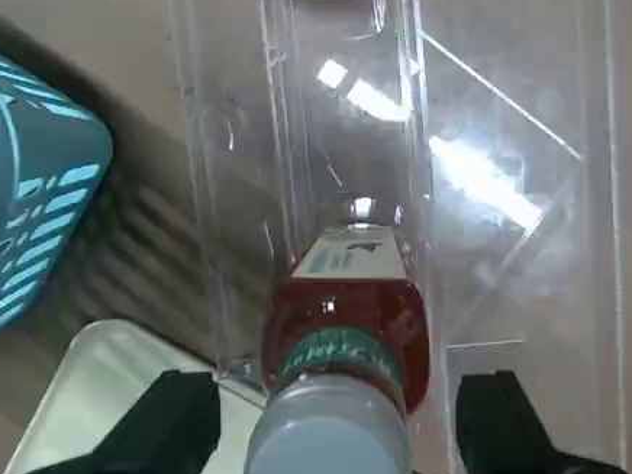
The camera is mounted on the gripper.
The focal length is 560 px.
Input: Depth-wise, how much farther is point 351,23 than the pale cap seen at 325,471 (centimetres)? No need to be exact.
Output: 25
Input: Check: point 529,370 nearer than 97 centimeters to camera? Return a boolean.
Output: True
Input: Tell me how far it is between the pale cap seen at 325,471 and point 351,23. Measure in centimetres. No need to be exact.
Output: 32
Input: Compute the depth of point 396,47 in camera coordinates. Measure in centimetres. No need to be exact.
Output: 38
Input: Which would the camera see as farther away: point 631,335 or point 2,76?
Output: point 631,335
